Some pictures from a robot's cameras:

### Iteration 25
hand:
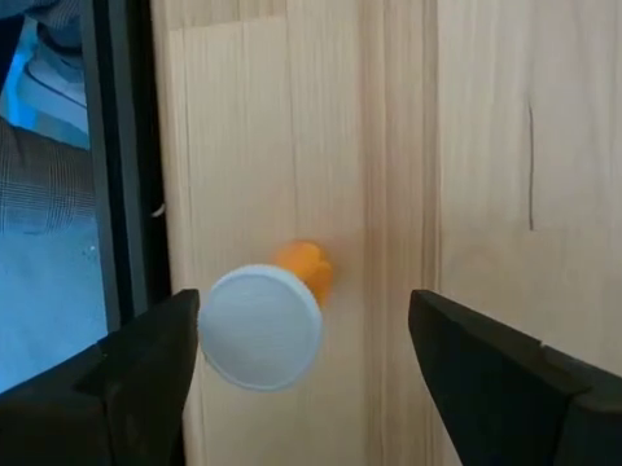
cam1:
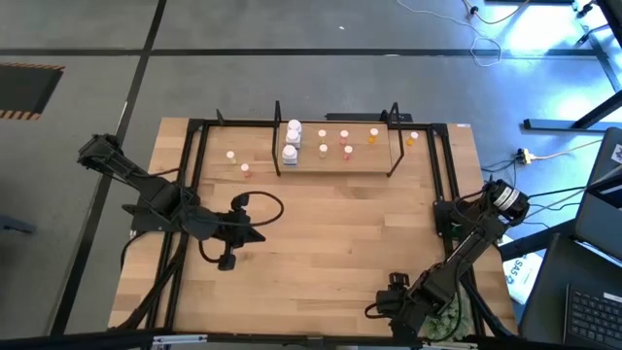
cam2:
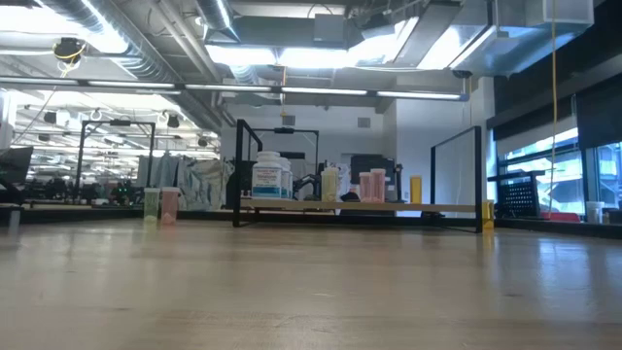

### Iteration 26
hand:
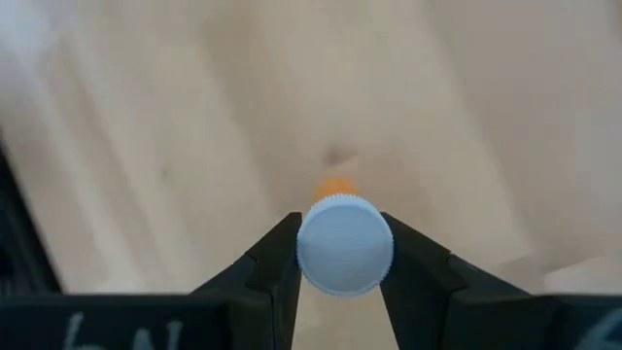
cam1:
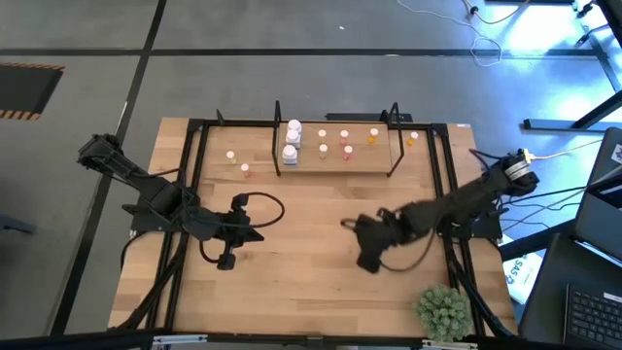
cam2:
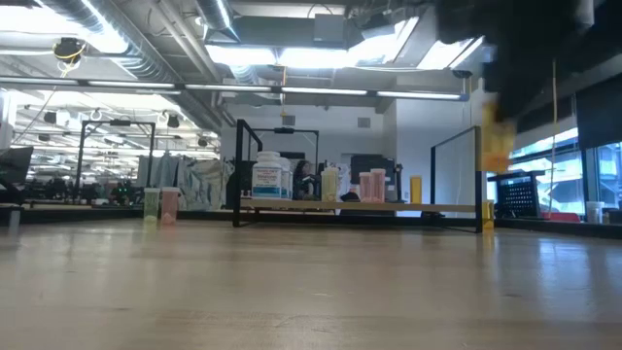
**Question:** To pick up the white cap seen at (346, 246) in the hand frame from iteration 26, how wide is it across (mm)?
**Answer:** Edge to edge, the white cap seen at (346, 246) in the hand frame from iteration 26 spans 24 mm.

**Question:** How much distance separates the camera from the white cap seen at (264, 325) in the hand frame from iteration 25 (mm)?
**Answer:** The estimated depth of the white cap seen at (264, 325) in the hand frame from iteration 25 from the camera is 91 mm.

